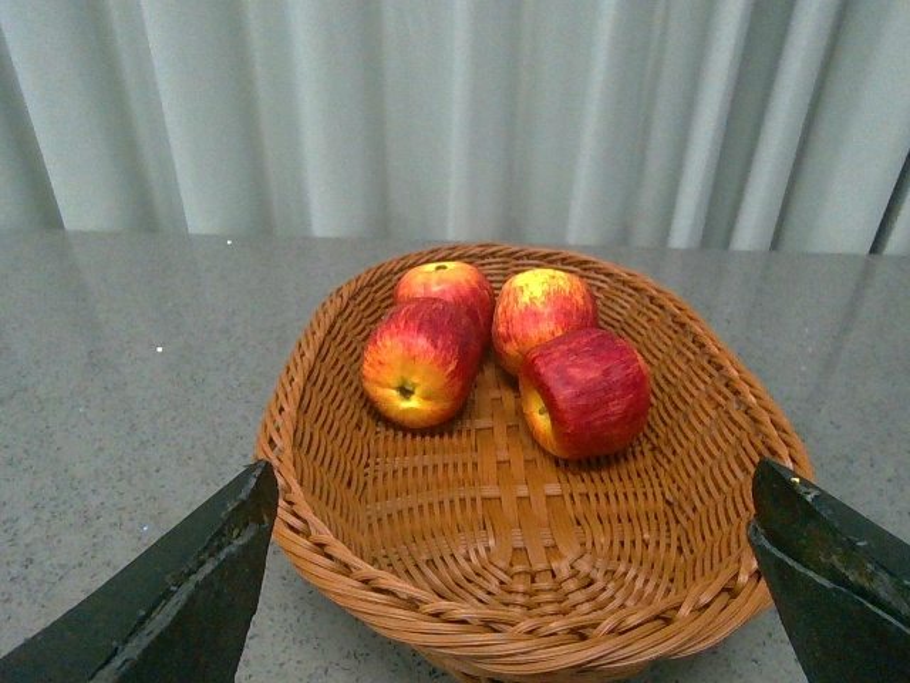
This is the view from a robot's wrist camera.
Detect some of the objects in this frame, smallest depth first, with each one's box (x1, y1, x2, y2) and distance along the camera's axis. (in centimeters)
- brown wicker basket: [256, 243, 812, 683], 26.4 cm
- red apple: [519, 329, 651, 460], 28.1 cm
- red apple: [361, 297, 483, 428], 30.7 cm
- red apple: [492, 268, 599, 376], 34.4 cm
- red apple: [394, 262, 496, 346], 37.5 cm
- white curtain: [0, 0, 910, 253], 61.8 cm

